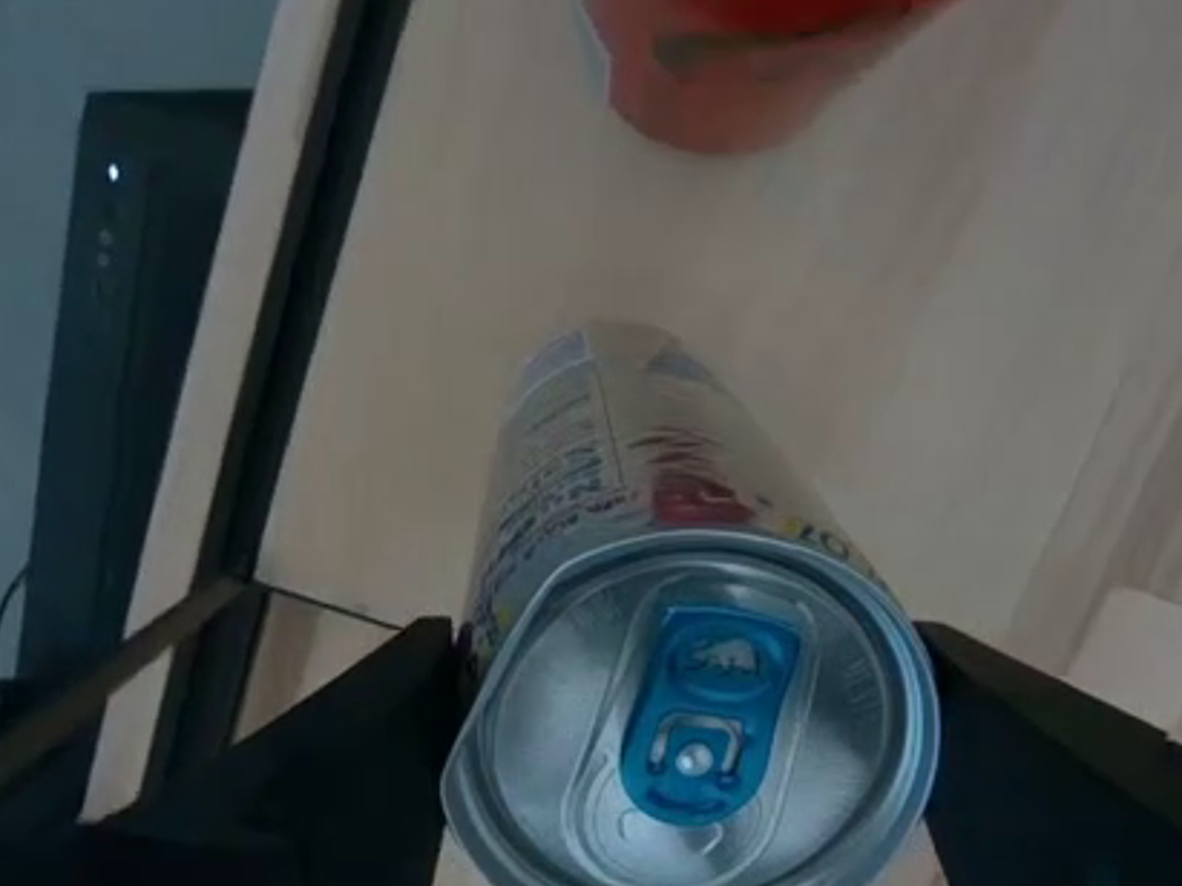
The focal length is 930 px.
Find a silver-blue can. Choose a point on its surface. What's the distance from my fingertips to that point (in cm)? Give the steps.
Where the fingertips would meet: at (705, 675), depth ~ 11.0 cm
Silver-blue can: at (685, 786), depth ~ 9.6 cm
Forward = object depth - fingertip depth = 9.6 - 11.0 = -1.4 cm
Right of the fingertips ~ -0.3 cm
Down from the fingertips ~ 0.9 cm
Straight-line distance = sqrt(forward**2 + right**2 + down**2) = sqrt((-1.4)**2 + (-0.3)**2 + 0.9**2) = 1.7 cm
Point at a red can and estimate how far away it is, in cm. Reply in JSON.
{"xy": [731, 56], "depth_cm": 13.4}
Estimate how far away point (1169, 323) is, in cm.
27.7
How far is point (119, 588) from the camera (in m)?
0.621
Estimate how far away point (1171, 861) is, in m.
0.064
